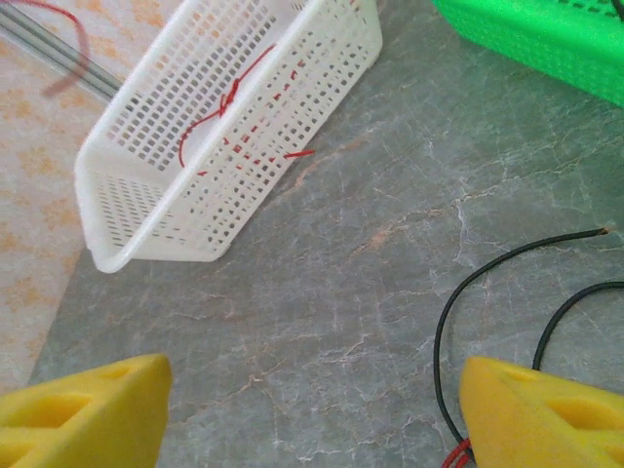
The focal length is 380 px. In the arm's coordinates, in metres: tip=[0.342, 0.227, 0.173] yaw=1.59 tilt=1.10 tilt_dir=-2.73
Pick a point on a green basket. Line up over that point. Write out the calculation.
Green basket: at (570, 39)
Where the gripper would land: (491, 411)
Offset right in the picture ≈ 0.083 m
Offset up in the picture ≈ 0.126 m
Picture right, in the arm's axes = (cos(yaw), sin(yaw)) = (cos(1.59), sin(1.59)) = (-0.019, 1.000)
Picture up, in the arm's axes = (-sin(yaw), cos(yaw)) = (-1.000, -0.019)
Move = offset right · picture right + offset up · picture up = 0.083 · (-0.019, 1.000) + 0.126 · (-1.000, -0.019) = (-0.128, 0.081) m
New position = tip + move = (0.342, 0.227) + (-0.128, 0.081) = (0.214, 0.308) m
Length of the move = √((-0.128)² + 0.081²) = 0.151 m
Lined up already (within 0.02 m)? 0.151 ≥ 0.02, so no
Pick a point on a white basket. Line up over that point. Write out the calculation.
White basket: at (198, 214)
Where the gripper would land: (491, 411)
Offset right in the picture ≈ -0.184 m
Offset up in the picture ≈ 0.155 m
Picture right, in the arm's axes = (cos(yaw), sin(yaw)) = (cos(1.59), sin(1.59)) = (-0.019, 1.000)
Picture up, in the arm's axes = (-sin(yaw), cos(yaw)) = (-1.000, -0.019)
Move = offset right · picture right + offset up · picture up = -0.184 · (-0.019, 1.000) + 0.155 · (-1.000, -0.019) = (-0.152, -0.187) m
New position = tip + move = (0.342, 0.227) + (-0.152, -0.187) = (0.190, 0.040) m
Length of the move = √((-0.152)² + (-0.187)²) = 0.241 m
Lined up already (within 0.02 m)? 0.241 ≥ 0.02, so no
